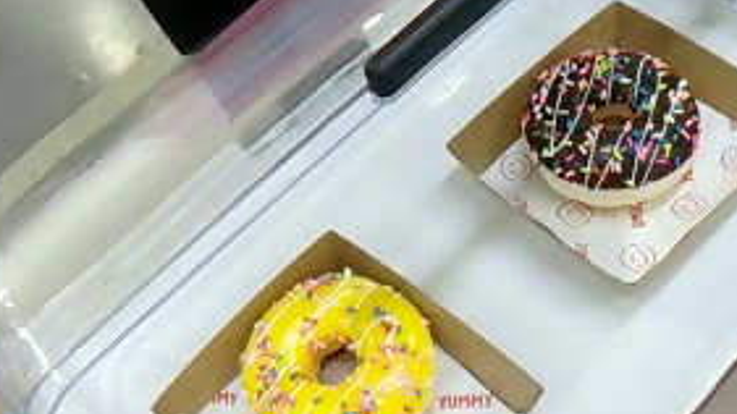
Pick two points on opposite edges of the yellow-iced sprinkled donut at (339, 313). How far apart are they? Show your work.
Real size ≈ 9.1 cm
Opposite edges: (254, 412), (425, 327)
Size in pixels = √((425 − 254)² + (412 − 327)²) = 191 px
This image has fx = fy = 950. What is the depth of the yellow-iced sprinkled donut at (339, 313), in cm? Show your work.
Depth = focal length × real size ÷ size in pixels = 950 × 9.1 ÷ 191 = 45.3 cm
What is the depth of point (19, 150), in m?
1.775
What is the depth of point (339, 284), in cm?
45.8
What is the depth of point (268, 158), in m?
0.324
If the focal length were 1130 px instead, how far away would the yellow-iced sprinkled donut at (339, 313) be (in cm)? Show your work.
Depth = focal length × real size ÷ size in pixels = 1130 × 9.1 ÷ 191 = 53.8 cm
